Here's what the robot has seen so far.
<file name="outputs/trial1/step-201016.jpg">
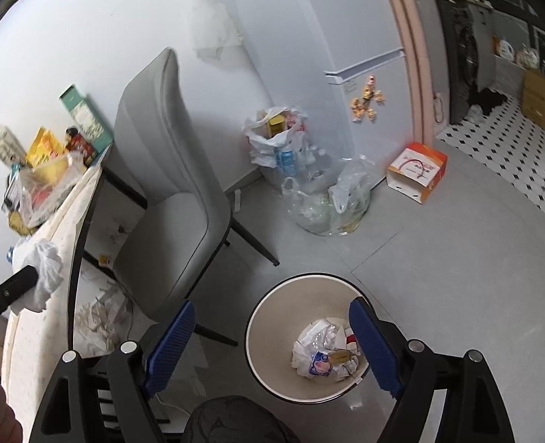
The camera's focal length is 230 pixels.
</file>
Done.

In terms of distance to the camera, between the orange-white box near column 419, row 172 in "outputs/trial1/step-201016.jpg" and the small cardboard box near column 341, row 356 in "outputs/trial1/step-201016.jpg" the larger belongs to the orange-white box.
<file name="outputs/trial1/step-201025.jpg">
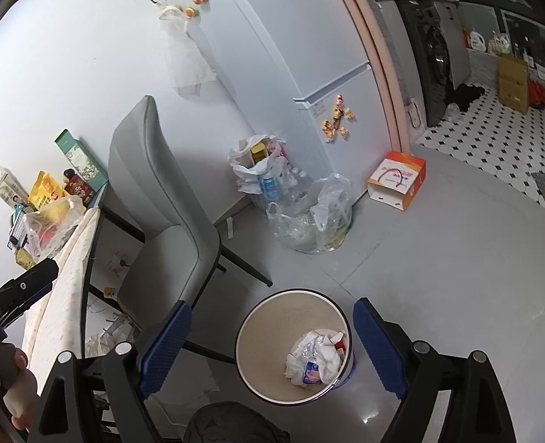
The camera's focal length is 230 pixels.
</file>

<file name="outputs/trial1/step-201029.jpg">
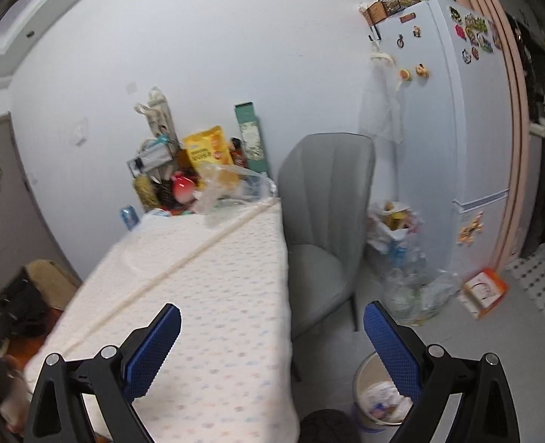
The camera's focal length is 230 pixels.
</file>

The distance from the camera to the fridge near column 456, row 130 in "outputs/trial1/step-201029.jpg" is 24 inches.
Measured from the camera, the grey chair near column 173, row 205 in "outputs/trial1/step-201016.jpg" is 30 inches away.
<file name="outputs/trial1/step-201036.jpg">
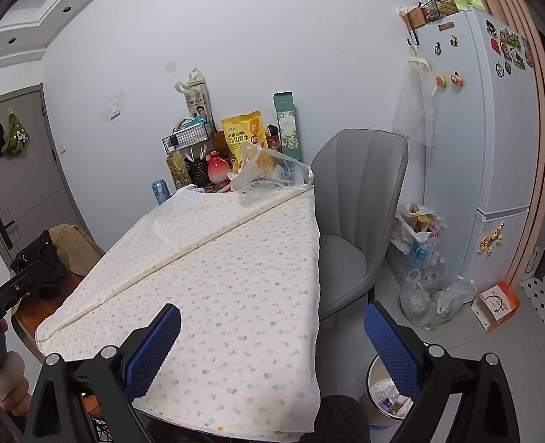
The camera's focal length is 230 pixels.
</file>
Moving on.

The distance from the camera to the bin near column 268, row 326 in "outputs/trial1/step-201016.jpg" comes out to 18 inches.
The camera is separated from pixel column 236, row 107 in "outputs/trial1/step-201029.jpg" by 39 inches.
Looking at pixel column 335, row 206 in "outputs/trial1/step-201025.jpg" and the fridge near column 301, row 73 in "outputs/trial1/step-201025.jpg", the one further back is pixel column 335, row 206 in "outputs/trial1/step-201025.jpg".
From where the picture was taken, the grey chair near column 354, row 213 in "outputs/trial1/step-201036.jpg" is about 35 inches away.
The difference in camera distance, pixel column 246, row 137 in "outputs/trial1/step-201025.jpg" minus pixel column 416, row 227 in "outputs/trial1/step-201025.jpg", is 15 inches.
